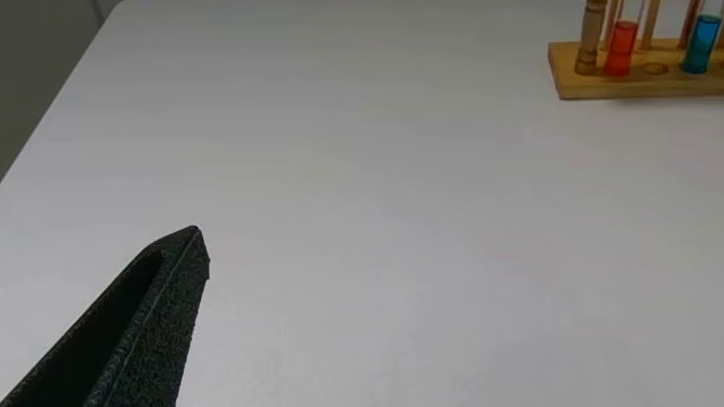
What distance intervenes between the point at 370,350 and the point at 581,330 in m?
0.110

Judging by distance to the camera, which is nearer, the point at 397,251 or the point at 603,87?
the point at 397,251

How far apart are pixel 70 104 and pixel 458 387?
1.302 ft

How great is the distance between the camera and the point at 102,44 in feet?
2.096

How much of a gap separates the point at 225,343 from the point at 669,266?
0.247 meters

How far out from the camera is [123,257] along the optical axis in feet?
1.403

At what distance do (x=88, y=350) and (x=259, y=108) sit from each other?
0.454 meters

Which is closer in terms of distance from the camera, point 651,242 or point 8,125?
point 651,242

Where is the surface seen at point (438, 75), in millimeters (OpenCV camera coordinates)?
(60, -98, 547)

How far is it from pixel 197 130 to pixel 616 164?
0.296 m

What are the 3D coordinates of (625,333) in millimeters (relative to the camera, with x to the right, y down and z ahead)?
(136, 67, 345)

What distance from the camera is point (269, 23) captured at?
639 mm

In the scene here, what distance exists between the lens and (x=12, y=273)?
0.428 metres

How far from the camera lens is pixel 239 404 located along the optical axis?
0.337 m

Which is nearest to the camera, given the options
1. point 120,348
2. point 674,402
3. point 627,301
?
point 120,348

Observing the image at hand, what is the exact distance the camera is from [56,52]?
0.785 metres

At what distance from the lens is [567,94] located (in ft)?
1.681

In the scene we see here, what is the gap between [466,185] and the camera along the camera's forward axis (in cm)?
44.7

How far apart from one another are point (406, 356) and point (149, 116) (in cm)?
30.4

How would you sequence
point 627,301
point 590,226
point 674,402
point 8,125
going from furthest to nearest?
1. point 8,125
2. point 590,226
3. point 627,301
4. point 674,402

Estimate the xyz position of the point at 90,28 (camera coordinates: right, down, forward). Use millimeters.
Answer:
(-277, -178, 762)

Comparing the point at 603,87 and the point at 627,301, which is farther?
the point at 603,87

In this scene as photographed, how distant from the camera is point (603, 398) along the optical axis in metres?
0.316
